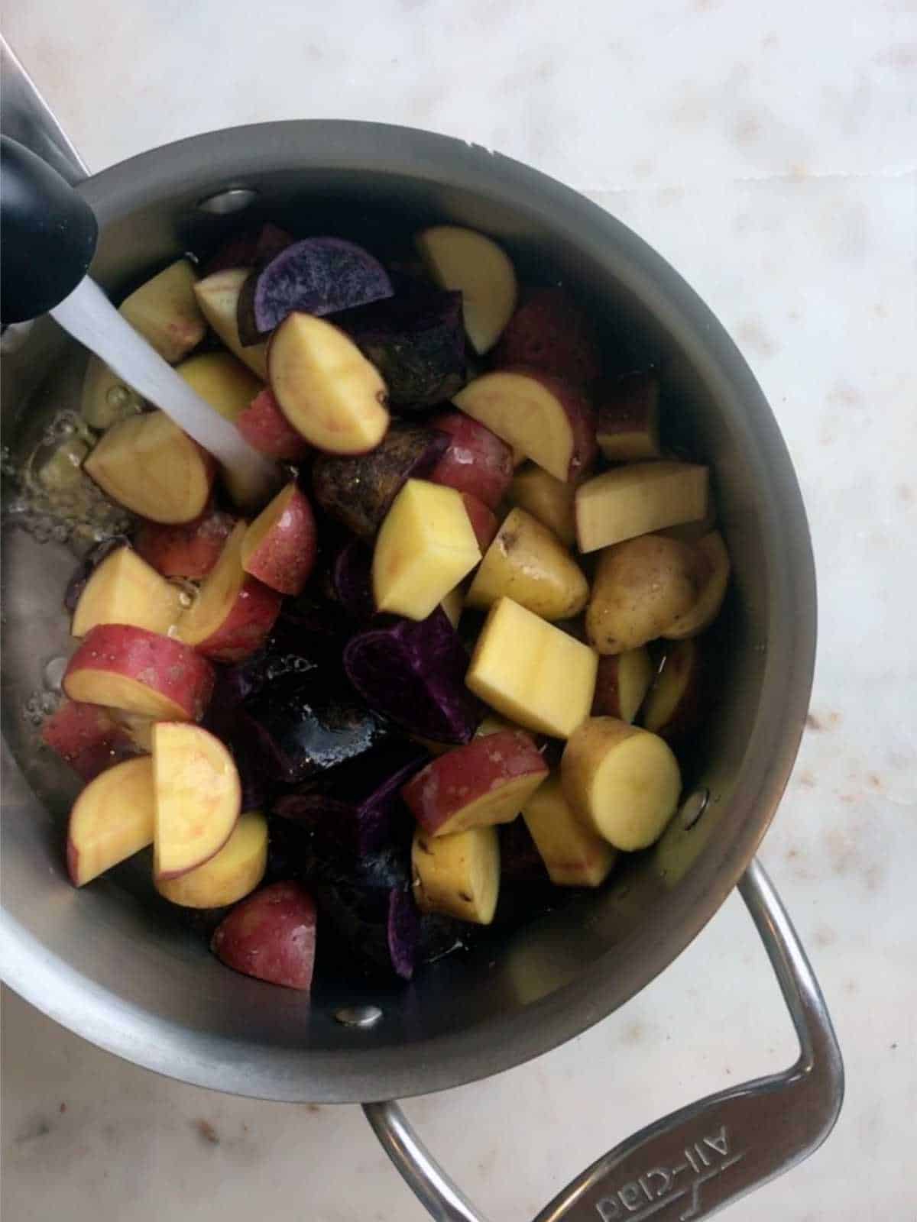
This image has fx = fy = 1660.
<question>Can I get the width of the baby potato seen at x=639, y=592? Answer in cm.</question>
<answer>2.7</answer>
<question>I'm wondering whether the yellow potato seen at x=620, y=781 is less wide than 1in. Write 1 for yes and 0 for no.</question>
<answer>0</answer>
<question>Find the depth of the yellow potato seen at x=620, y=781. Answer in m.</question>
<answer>0.441</answer>
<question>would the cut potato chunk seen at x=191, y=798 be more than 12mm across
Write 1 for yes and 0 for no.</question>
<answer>1</answer>
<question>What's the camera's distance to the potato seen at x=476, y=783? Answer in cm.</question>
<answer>44.0</answer>
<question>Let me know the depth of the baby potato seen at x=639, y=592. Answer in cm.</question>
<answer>45.1</answer>
